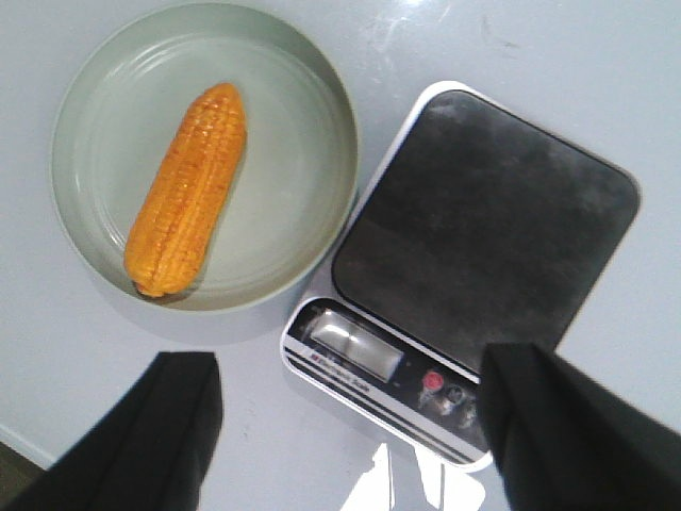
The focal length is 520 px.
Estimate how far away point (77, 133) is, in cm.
34.3
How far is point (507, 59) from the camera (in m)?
0.34
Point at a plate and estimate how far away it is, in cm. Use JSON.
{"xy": [129, 98], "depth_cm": 35.1}
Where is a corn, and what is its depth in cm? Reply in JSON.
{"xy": [173, 226], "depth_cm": 30.7}
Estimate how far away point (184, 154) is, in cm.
31.1
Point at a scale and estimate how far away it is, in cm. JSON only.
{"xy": [483, 231], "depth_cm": 30.1}
